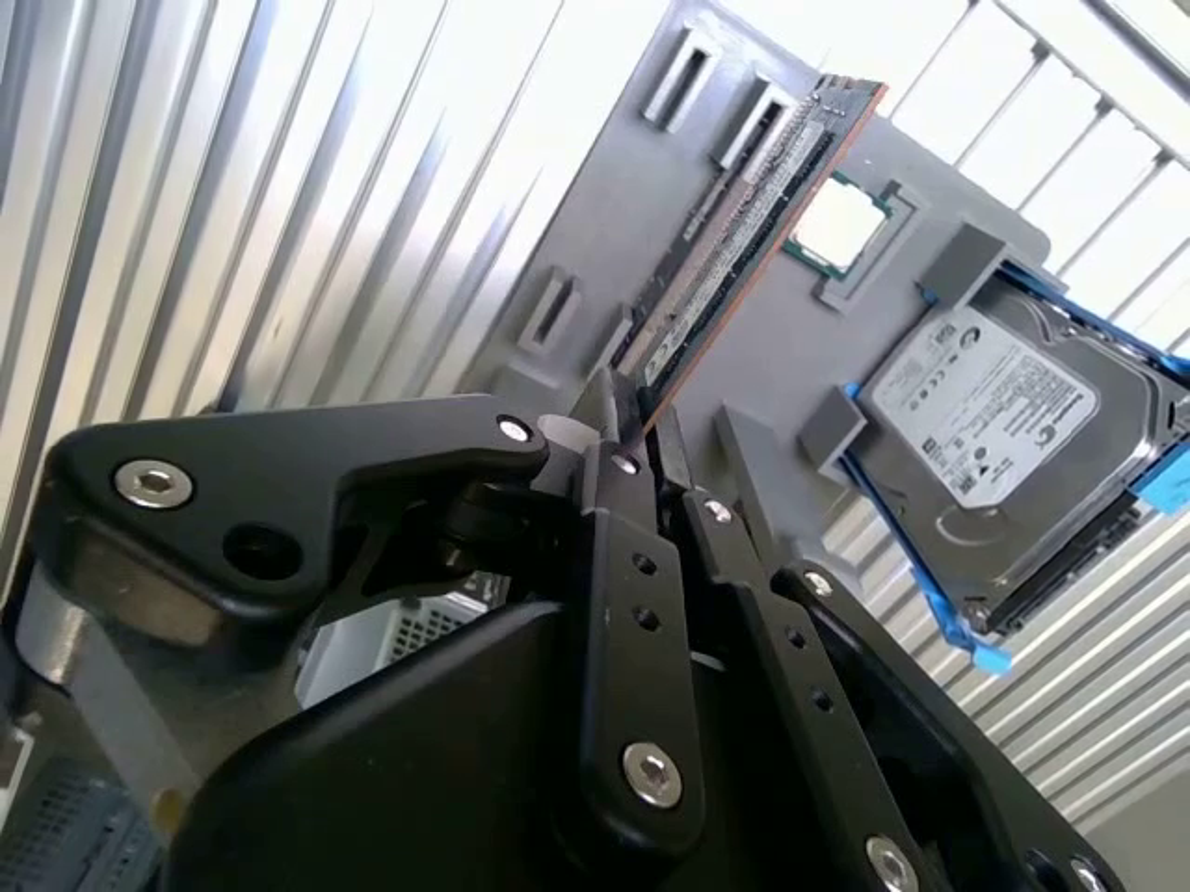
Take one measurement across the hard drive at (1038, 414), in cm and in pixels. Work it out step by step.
True size ~ 10.4 cm
Endpoints: (906, 540), (1122, 336)
Size in pixels = sqrt((1122 - 906)**2 + (540 - 336)**2) = 297 px
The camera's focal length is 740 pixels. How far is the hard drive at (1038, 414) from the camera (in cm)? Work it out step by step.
Depth = focal length * true size / size in pixels = 740 * 10.4 / 297 = 25.9 cm
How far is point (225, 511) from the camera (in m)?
0.068
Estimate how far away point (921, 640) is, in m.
0.460
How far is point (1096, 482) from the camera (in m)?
0.232
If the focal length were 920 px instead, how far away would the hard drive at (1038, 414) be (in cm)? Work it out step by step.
Depth = focal length * true size / size in pixels = 920 * 10.4 / 297 = 32.2 cm
